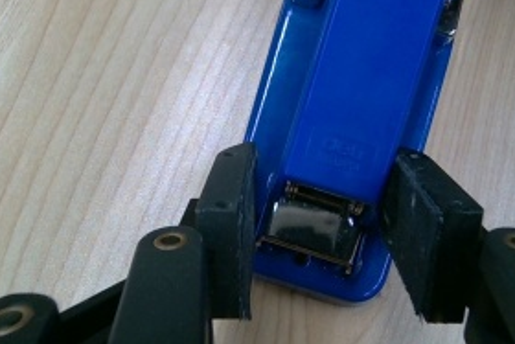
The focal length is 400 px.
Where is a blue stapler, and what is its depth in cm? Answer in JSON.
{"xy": [366, 22], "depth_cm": 8.1}
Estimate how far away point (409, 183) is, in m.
0.075
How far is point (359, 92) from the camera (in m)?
0.081
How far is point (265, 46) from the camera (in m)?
0.136
